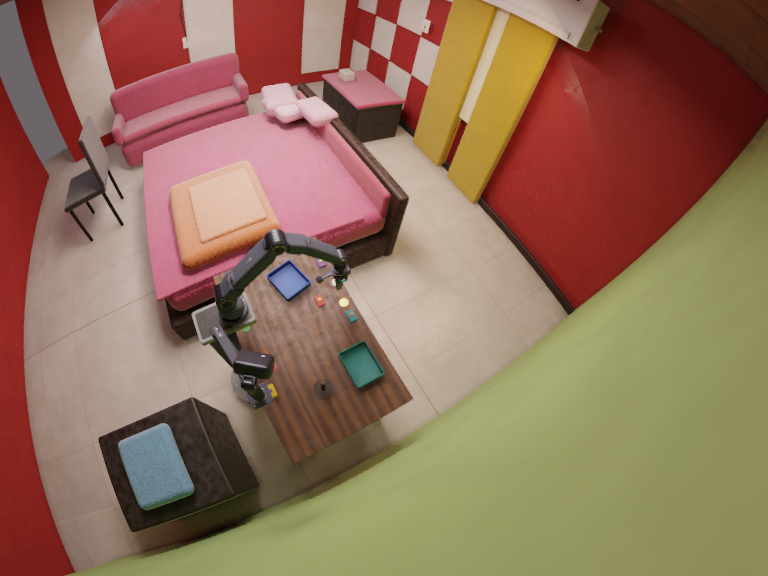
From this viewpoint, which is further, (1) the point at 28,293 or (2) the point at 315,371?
(1) the point at 28,293

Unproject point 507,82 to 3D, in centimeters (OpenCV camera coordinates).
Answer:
(104.7, -174.2, 218.7)

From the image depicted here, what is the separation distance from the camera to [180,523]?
1.41m

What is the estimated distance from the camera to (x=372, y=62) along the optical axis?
12.473 ft

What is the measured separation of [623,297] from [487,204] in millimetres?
2394

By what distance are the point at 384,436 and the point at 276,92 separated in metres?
3.20

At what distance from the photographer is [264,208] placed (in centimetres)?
202.6

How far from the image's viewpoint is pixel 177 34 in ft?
8.08

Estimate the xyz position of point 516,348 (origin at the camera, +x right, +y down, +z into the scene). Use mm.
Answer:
(1106, 505, 2486)

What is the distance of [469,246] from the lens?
295.4 centimetres

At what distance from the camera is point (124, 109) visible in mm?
2442

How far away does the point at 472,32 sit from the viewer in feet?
7.12

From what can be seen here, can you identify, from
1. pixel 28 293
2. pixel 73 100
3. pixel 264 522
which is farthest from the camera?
pixel 73 100

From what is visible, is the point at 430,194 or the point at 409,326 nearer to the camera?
the point at 409,326

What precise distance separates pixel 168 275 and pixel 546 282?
3.20 meters

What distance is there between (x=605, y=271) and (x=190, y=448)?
10.472ft

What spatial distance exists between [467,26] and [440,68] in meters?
0.59

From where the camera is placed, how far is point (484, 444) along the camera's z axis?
565 mm

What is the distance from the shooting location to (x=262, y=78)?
3.73 m

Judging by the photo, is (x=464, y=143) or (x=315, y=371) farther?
(x=464, y=143)

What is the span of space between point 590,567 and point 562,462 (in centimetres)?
18.0

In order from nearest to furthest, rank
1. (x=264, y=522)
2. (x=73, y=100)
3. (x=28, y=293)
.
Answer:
(x=264, y=522)
(x=28, y=293)
(x=73, y=100)

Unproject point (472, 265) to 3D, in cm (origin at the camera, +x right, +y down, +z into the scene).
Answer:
(80.8, -20.5, 284.3)
